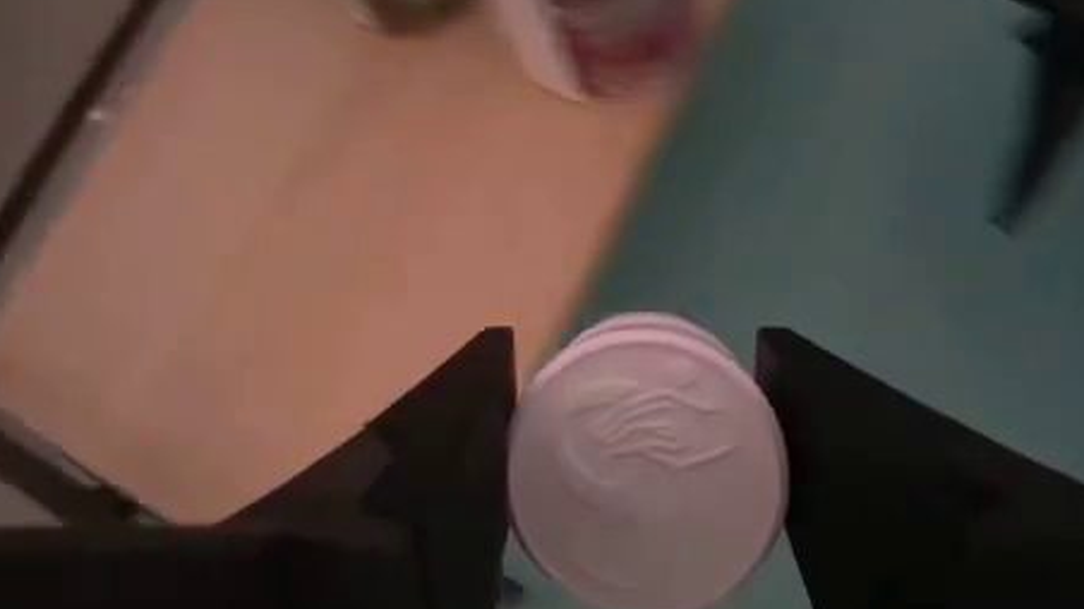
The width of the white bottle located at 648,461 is 3.1 cm.
